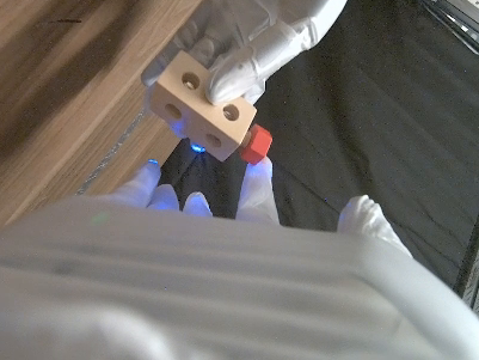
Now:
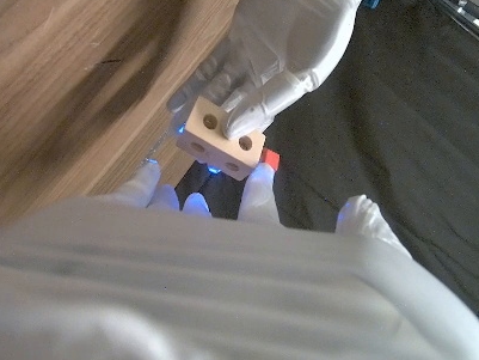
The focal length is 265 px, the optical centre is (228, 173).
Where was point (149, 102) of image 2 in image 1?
[120, 77]
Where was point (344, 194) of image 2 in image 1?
[325, 182]
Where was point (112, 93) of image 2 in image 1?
[74, 62]
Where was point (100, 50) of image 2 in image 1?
[55, 5]
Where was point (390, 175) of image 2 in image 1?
[369, 162]
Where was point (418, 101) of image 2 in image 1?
[396, 89]
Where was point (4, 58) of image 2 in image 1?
out of view
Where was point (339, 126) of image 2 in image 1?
[320, 114]
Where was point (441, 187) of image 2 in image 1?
[417, 174]
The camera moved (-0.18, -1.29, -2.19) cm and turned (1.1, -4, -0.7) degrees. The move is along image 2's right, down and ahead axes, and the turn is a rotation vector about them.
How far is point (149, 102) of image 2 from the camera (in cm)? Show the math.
Match in image 1: (120, 77)
Lens distortion: small, but non-square pixels can throw off triangulation
Depth ≈ 33.0 cm
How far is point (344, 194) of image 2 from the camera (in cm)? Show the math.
Match in image 1: (325, 182)
Lens distortion: small
With the camera's turn undone = (325, 182) rotated by (-1.1, 4, 0.7) degrees = (347, 189)
Disparity in y = 189 - 194 = -5 px, too small to triangulate
Depth ≈ 71.7 cm
